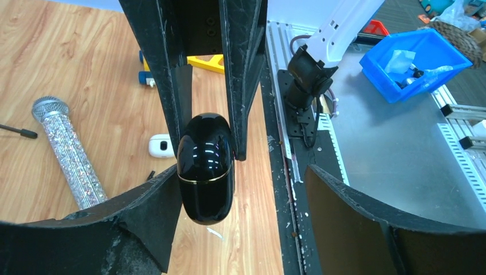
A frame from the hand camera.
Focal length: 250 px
Query: From the wrist camera view, how far is the glittery silver microphone from the fingertips? Reply in plain English.
Result: It's 422 mm.
Query: To grab the black earbud, do I steer left or right? Reply in plain English.
Result: left
Query: Estimate depth: the black earbud. Reply in plain English.
Result: The black earbud sits about 96 mm away.
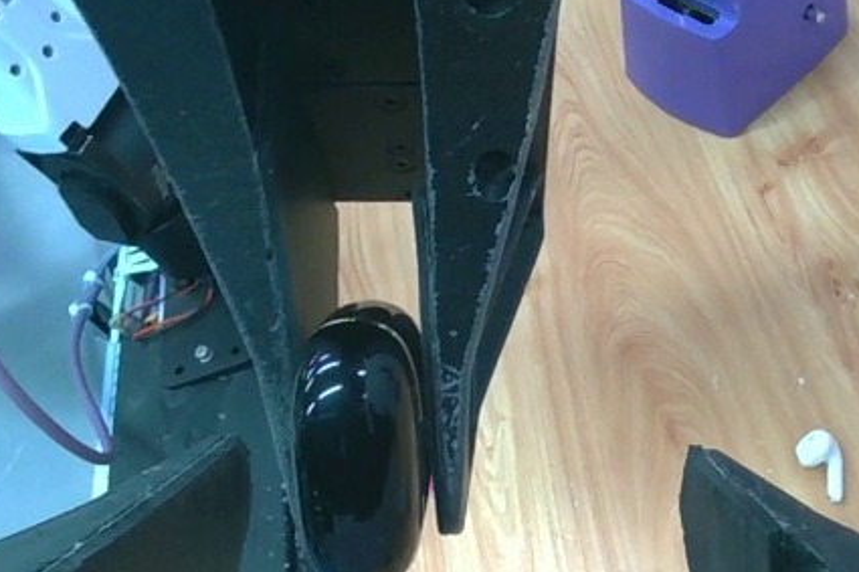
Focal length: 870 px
Query: From the wrist camera view, how far is the black earbud at (358, 376) from the fingertips? Reply in plain English.
Result: It's 23 mm.
Query: To grab the white earbud at (817, 447), do I steer left or right? Reply in plain English.
Result: right
Query: Estimate depth: the white earbud at (817, 447). Reply in plain English.
Result: The white earbud at (817, 447) sits about 382 mm away.
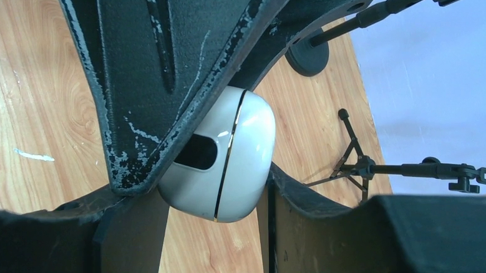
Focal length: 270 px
Query: From the wrist camera view, how far is the white earbud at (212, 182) from the fingertips? Reply in plain English.
Result: It's 53 mm.
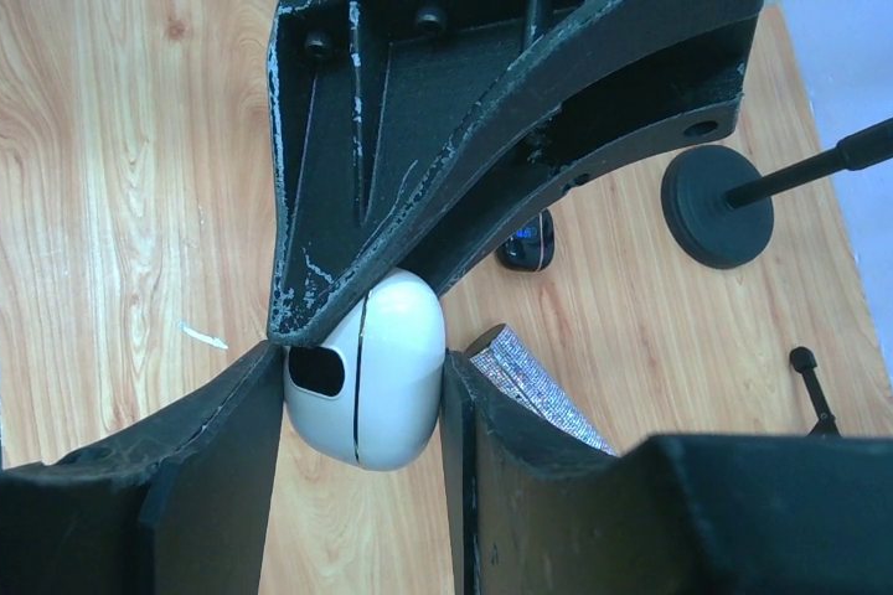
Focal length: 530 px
Query: From the wrist camera view, how far is the white charging case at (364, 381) from the fingertips? Reply in plain English.
Result: It's 23 mm.
